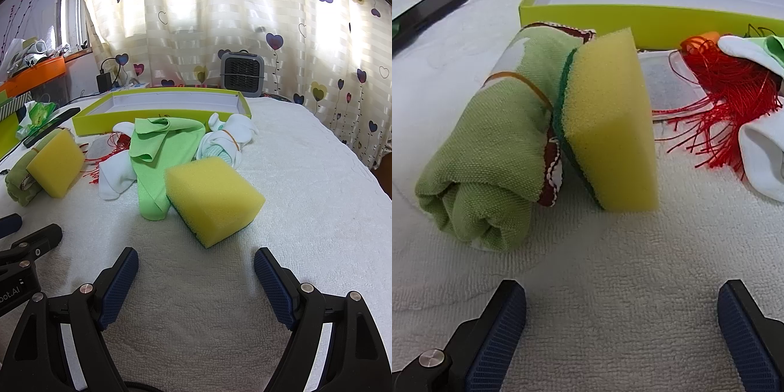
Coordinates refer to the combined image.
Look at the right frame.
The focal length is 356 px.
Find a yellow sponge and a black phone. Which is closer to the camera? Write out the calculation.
Yellow sponge: pixel (614, 126), depth ≈ 10.8 cm
Black phone: pixel (397, 36), depth ≈ 25.2 cm
Comparison: 10.8 < 25.2
Answer: yellow sponge
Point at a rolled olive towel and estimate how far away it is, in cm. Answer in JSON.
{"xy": [488, 144], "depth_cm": 10.5}
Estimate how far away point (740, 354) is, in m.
0.091
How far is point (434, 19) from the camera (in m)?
0.281
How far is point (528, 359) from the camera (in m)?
0.105
